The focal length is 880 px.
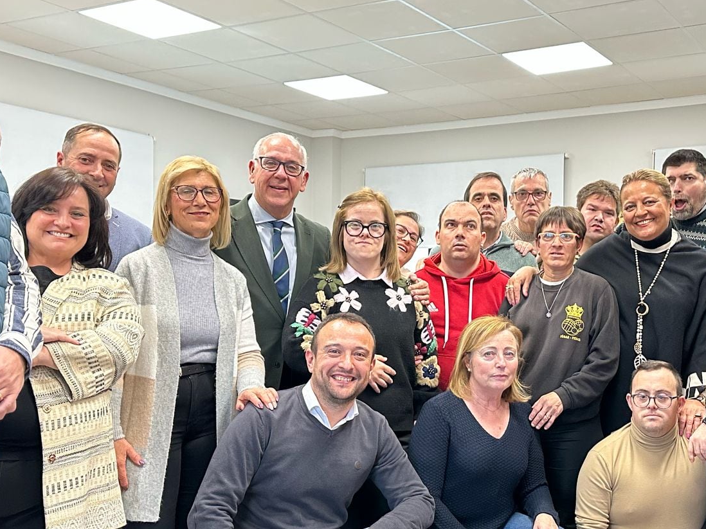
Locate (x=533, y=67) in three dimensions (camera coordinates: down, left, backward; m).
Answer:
(-1.62, -1.49, -7.18)

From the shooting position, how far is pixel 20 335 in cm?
177

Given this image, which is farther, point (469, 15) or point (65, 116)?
point (65, 116)

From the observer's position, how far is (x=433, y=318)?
3.08m

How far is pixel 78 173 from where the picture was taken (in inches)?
95.2

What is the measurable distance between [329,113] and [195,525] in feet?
24.1

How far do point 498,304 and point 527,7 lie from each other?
3.19 m

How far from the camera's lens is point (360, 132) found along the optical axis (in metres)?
10.3

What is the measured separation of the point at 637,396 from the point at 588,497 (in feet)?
1.17

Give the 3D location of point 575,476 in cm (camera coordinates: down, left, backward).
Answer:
(70, -74, -282)

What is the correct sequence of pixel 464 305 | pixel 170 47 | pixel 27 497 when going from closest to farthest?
pixel 27 497 < pixel 464 305 < pixel 170 47

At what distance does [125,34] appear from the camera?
6.83m

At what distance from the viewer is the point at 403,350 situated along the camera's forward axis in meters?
2.83

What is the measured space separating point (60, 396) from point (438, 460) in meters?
1.09

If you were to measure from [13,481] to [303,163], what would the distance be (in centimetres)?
142

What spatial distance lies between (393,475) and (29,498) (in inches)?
37.6

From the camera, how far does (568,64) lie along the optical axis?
23.1 feet

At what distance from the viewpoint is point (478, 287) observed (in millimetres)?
3160

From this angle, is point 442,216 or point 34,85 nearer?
point 442,216

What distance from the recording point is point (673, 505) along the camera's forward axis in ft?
8.47

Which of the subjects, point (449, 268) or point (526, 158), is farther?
point (526, 158)

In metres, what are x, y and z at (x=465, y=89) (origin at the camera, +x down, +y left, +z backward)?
(-1.59, -1.03, -8.03)

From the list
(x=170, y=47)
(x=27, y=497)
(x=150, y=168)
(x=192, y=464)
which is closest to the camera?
(x=27, y=497)
